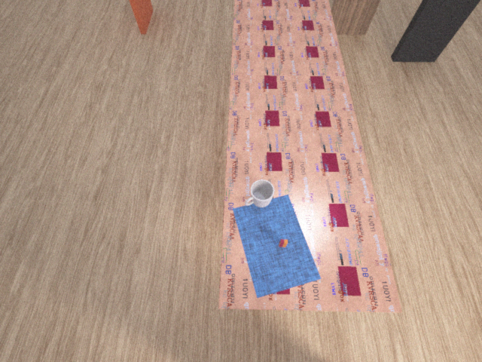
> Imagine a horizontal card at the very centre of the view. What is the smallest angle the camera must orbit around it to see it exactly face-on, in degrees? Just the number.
28
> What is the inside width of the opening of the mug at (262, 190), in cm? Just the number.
8
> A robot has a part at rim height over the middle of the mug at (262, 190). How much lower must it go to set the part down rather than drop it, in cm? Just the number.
7
